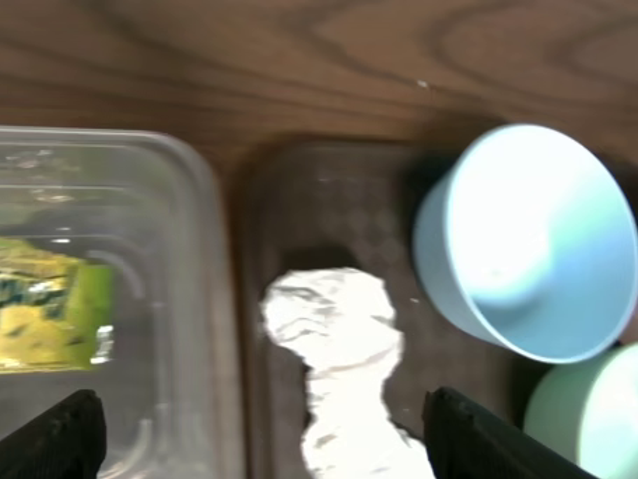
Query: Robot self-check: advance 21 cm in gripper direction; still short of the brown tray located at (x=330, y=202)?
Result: Nope
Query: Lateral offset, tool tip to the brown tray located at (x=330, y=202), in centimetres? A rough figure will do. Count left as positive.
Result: -4
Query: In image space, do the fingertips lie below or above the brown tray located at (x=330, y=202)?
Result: Below
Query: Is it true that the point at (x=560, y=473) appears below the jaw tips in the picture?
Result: Yep
